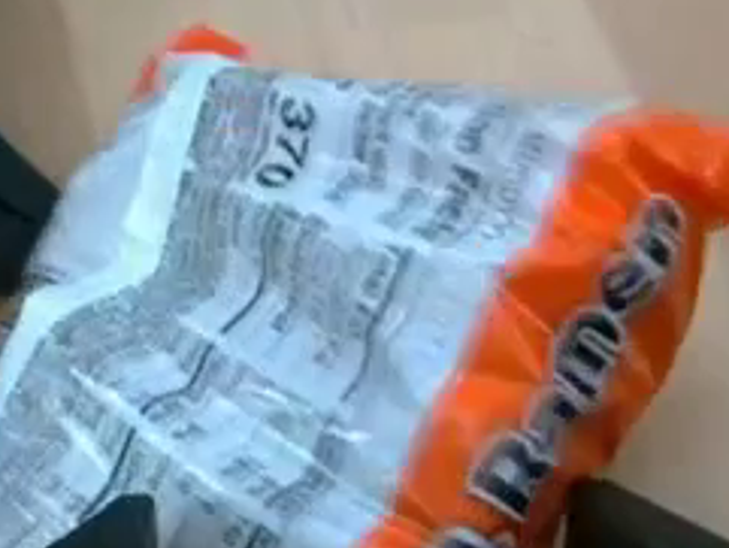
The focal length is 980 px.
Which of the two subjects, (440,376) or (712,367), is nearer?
(440,376)

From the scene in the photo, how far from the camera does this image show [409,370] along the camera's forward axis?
0.114m

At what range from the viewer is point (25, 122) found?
0.201m

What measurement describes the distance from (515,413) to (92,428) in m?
0.059

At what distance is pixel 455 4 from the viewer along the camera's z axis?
0.187 m

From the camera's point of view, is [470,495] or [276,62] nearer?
[470,495]

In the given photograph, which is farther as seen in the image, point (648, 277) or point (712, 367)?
point (712, 367)

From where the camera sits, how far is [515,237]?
0.115 meters

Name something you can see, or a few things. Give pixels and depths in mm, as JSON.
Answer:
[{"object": "orange-and-white noodle packet", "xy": [264, 470], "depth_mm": 115}]

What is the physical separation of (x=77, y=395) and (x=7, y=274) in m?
0.051

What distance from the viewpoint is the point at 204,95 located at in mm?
153

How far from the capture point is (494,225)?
0.117m

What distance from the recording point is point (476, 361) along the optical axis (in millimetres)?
110

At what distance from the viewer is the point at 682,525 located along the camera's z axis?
94 mm

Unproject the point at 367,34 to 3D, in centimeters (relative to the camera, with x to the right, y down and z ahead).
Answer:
(0.0, -4.4, 18.8)

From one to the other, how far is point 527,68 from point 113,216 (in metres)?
0.076

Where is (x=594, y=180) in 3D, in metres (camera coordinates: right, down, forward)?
(0.025, -0.010, 0.114)

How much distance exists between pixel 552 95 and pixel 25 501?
0.109 metres
